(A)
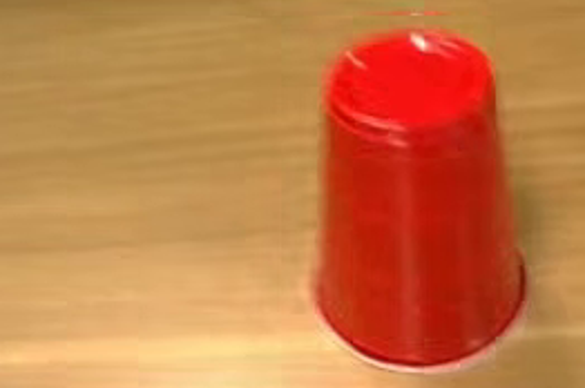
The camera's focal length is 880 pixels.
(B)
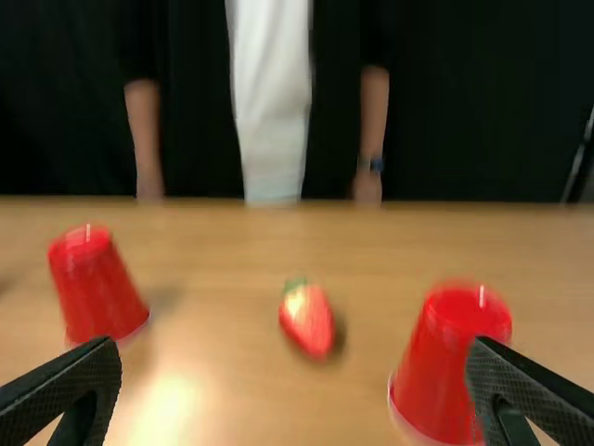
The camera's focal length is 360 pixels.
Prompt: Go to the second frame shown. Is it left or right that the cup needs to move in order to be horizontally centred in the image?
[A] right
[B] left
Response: A

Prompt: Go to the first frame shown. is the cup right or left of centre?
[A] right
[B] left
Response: A

